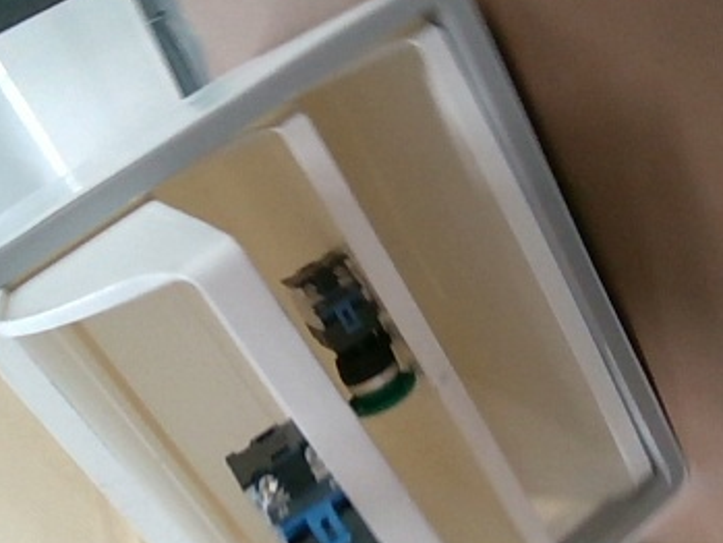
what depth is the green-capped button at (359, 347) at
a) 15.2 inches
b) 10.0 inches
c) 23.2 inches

a) 15.2 inches

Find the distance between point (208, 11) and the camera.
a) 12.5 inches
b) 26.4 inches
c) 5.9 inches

b) 26.4 inches

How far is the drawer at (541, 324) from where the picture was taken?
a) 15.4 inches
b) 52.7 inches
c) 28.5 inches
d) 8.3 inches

a) 15.4 inches

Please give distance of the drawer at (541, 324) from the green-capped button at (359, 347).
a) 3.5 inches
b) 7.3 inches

a) 3.5 inches

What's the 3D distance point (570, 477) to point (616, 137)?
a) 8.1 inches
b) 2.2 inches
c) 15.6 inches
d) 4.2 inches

a) 8.1 inches

